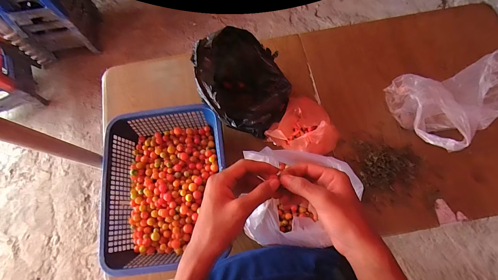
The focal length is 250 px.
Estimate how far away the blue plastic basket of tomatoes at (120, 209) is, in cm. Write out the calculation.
Endpoints: (162, 108), (162, 271)
True span ≈ 38.7 cm
Span in pixels = 271 − 108 = 163 px
Depth = focal length × true span / span in pixels = 250 × 38.7 / 163 = 59.4 cm
